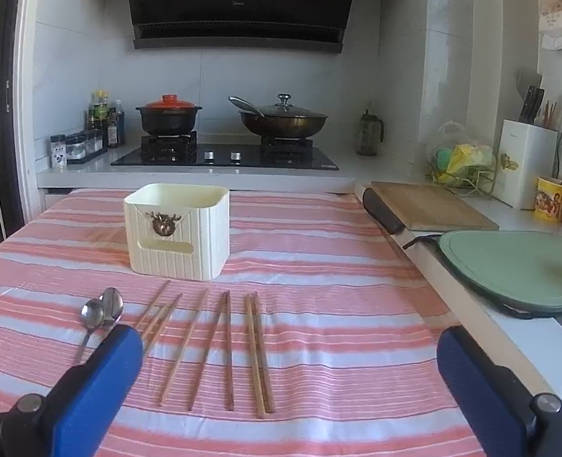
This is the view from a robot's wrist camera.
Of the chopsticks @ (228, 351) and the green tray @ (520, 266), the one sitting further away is the green tray.
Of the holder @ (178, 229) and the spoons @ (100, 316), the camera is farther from the holder.
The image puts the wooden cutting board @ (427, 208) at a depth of 73 centimetres.
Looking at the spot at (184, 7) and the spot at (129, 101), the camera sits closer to the spot at (184, 7).
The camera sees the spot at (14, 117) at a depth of 82 centimetres.
